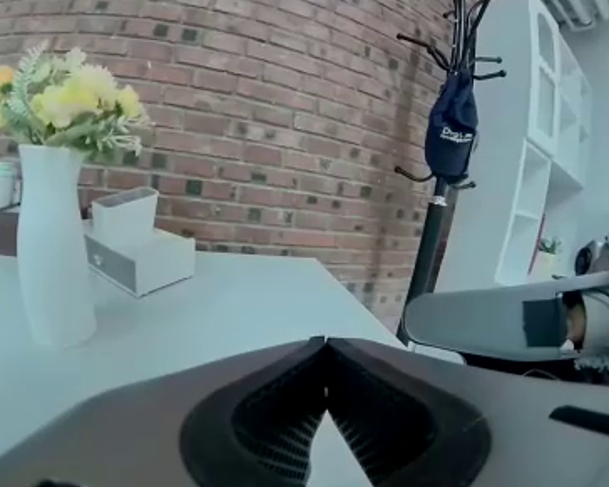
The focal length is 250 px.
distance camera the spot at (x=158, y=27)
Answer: About 50.5 cm.
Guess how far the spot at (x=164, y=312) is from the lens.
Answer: About 40.4 cm.
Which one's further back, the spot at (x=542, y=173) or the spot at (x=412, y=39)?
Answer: The spot at (x=542, y=173).
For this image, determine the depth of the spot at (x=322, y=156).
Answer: About 77.4 cm.
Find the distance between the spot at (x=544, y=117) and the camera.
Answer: About 69.0 cm.
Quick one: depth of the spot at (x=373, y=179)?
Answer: About 86.0 cm.
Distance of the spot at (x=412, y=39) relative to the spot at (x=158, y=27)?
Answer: About 79.0 cm.
